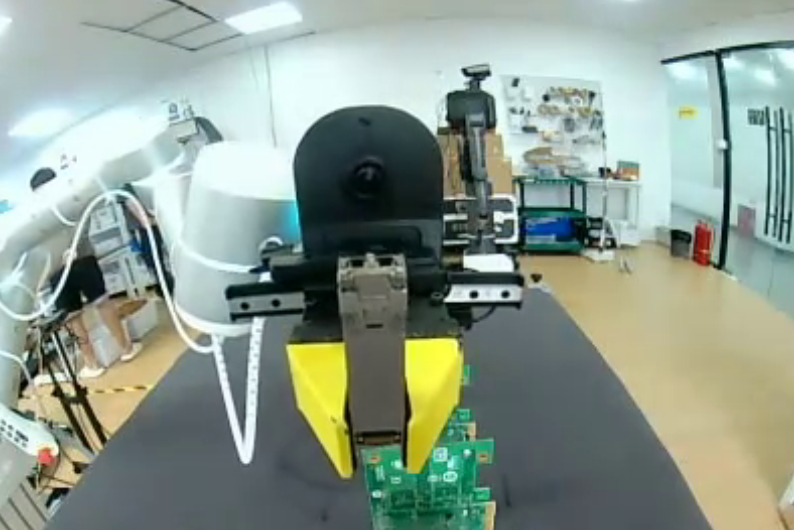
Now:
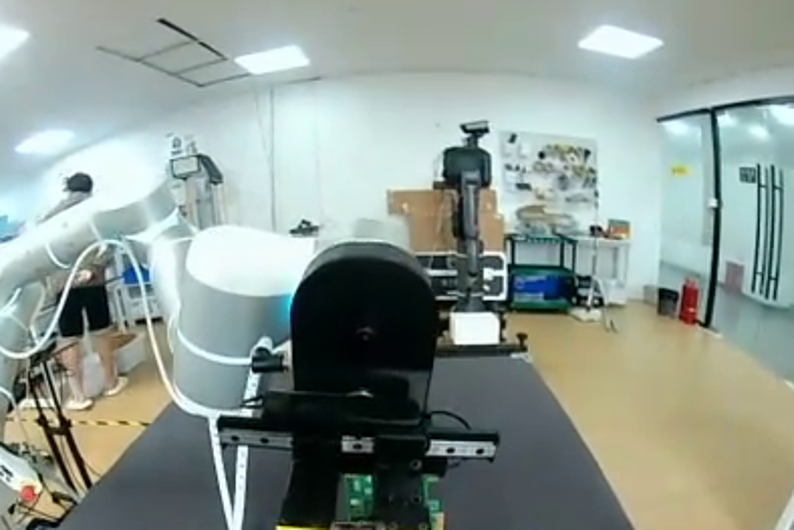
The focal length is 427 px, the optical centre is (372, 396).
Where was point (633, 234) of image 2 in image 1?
[643, 176]
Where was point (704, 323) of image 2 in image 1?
[718, 265]
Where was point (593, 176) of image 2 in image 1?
[599, 118]
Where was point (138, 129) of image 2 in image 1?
[132, 100]
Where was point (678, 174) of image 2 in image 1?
[685, 115]
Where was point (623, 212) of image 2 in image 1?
[632, 154]
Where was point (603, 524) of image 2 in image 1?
[637, 451]
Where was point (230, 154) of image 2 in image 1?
[228, 115]
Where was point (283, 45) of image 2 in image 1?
[274, 2]
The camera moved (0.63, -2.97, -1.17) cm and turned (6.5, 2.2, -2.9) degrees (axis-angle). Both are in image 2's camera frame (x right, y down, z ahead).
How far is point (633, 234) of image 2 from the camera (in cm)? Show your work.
In image 1: (643, 176)
Lens distortion: too large to triangulate
Depth by eye ≈ 378.7 cm
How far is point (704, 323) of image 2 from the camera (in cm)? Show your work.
In image 1: (718, 265)
Lens distortion: too large to triangulate
Depth by eye ≈ 337.7 cm
